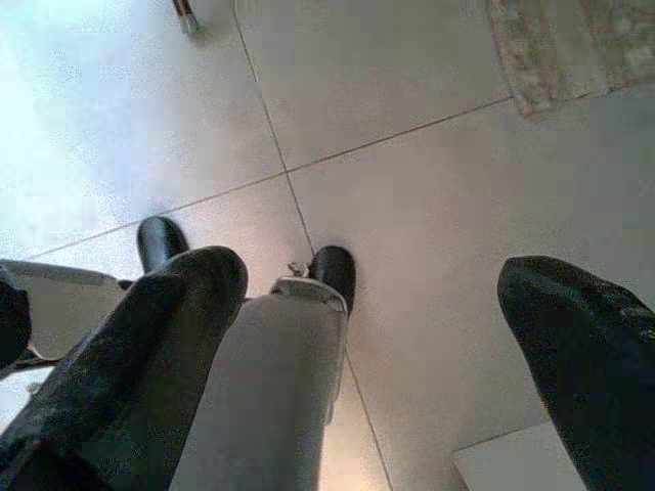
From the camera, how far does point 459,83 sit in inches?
22.97

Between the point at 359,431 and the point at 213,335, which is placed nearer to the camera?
the point at 213,335

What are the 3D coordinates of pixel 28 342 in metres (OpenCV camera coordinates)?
(-0.202, 0.070, 0.275)

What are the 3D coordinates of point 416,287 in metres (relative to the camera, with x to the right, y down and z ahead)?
(0.130, 0.071, 0.603)

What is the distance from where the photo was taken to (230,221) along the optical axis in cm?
59.2

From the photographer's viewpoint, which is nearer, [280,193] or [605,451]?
[605,451]

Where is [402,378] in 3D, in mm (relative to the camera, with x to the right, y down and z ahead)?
(113, 209, 612)

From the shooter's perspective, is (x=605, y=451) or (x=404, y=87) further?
(x=404, y=87)

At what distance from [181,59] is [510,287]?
0.604 m

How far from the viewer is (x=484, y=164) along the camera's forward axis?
1.943ft

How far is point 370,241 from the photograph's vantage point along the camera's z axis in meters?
0.597

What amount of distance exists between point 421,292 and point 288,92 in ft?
1.134

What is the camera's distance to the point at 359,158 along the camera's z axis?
1.929 feet

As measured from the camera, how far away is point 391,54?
1.899 ft

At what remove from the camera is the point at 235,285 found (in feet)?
0.330

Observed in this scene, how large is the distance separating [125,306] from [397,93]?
1.887 feet

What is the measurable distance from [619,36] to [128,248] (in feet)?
2.534

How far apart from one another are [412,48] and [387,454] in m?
0.599

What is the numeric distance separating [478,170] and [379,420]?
1.312 ft

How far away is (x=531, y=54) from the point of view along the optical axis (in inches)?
23.02

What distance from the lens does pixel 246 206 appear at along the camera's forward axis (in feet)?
1.939
